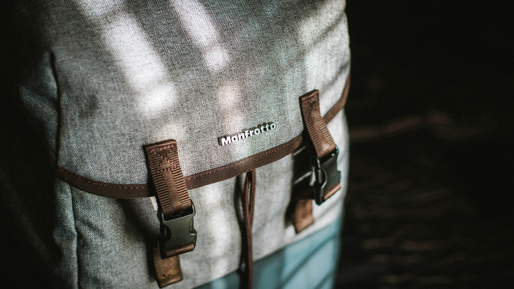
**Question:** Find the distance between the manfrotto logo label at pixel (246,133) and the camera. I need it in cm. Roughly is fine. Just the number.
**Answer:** 34

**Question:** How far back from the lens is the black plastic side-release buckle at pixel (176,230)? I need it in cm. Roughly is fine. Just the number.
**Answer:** 32

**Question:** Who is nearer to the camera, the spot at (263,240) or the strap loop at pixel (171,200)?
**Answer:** strap loop at pixel (171,200)

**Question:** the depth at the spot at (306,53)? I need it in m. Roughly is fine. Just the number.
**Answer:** 0.36

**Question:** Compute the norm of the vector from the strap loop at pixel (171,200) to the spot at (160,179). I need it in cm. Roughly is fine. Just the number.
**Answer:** 2

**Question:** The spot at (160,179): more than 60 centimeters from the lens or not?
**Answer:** no

